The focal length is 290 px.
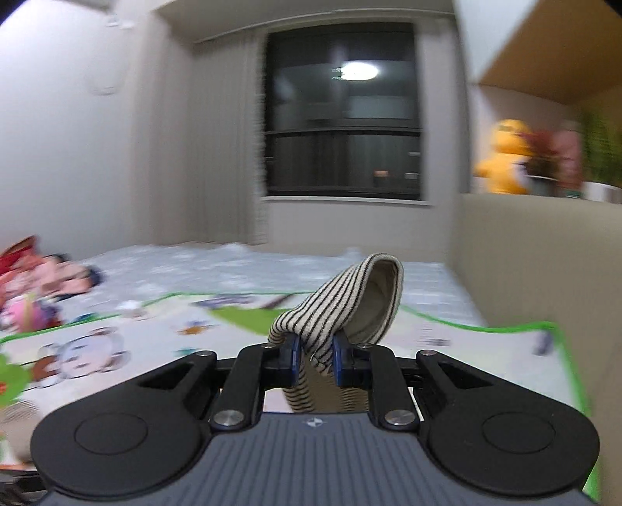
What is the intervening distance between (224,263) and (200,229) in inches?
52.55

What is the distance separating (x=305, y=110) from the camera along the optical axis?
6.950 ft

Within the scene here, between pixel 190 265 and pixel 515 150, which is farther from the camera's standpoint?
pixel 190 265

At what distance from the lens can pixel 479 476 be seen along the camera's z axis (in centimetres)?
3.5

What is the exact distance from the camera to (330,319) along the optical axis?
11.3 centimetres

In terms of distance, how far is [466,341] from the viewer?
1.652 feet

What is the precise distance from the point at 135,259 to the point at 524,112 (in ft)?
6.611

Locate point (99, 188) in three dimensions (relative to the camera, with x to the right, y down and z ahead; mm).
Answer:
(-1347, -477, 1406)

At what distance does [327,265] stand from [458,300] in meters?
0.531

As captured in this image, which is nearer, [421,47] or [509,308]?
[509,308]

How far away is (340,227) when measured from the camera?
2.154m

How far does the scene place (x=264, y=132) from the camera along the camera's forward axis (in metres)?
2.191

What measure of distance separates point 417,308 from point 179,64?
2.575 m

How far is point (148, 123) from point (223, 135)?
64.1 cm

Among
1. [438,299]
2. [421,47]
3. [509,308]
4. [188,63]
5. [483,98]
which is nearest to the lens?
[509,308]

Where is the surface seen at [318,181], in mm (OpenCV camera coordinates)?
(37, -660, 2240)

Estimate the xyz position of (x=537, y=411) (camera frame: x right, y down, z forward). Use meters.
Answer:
(0.054, 0.035, 0.047)

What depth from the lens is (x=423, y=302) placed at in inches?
30.07

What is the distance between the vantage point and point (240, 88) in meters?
2.006

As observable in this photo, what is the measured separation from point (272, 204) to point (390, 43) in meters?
1.695

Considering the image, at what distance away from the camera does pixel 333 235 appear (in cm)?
217.5

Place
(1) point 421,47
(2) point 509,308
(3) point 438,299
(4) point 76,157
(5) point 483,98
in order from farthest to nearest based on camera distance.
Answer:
(1) point 421,47 > (4) point 76,157 > (5) point 483,98 > (3) point 438,299 > (2) point 509,308

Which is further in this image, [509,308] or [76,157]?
[76,157]
